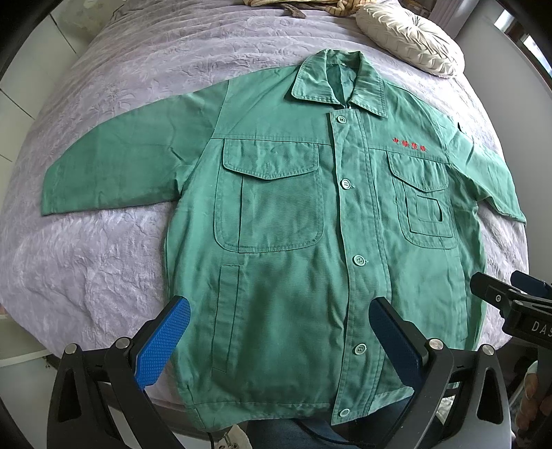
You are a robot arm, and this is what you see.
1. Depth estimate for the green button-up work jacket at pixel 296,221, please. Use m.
0.264 metres
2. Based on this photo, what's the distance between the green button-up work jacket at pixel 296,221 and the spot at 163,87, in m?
0.358 metres
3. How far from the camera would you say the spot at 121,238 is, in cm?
24.6 centimetres
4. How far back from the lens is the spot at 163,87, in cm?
30.3 centimetres
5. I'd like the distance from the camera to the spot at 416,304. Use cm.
22.1 centimetres
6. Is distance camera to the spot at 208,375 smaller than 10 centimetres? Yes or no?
No
